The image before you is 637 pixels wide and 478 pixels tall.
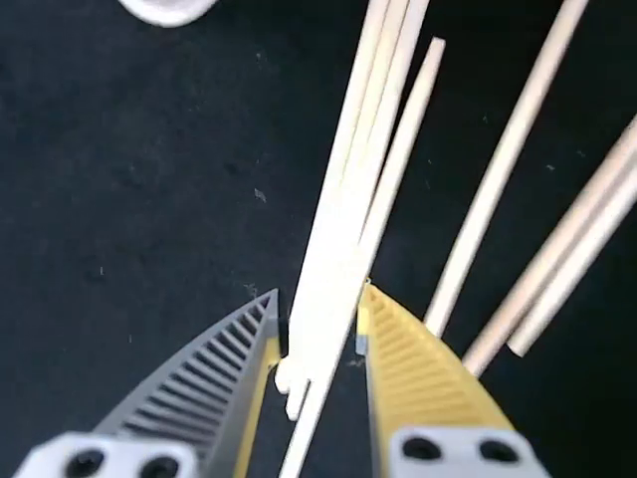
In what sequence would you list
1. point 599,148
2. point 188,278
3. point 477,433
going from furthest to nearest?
point 188,278 → point 599,148 → point 477,433

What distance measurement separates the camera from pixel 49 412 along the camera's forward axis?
0.182m

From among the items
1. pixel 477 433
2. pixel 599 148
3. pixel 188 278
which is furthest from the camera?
pixel 188 278

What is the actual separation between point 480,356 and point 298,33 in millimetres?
123

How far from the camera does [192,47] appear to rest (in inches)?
5.73

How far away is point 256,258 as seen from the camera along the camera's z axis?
0.158m

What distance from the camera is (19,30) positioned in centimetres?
15.0

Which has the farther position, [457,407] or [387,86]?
[387,86]

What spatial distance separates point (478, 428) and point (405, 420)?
1.2cm

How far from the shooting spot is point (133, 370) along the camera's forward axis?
6.83 inches

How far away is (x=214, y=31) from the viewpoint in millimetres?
144

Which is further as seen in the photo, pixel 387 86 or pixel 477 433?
pixel 387 86

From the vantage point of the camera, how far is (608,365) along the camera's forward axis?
153 mm

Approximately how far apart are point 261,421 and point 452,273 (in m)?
0.090

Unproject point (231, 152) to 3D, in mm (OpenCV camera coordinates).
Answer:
(-26, -27, 151)

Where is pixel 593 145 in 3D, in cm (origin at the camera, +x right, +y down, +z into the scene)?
(8.8, -2.7, 13.9)

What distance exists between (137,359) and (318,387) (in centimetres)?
6.9

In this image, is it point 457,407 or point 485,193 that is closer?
point 457,407

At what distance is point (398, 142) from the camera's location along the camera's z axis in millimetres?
143

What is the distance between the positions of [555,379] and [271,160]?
12.3cm

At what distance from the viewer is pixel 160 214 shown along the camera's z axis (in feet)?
0.521

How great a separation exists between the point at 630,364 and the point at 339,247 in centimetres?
10.6

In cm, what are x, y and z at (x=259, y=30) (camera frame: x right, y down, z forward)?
(-1.5, -6.3, 14.2)
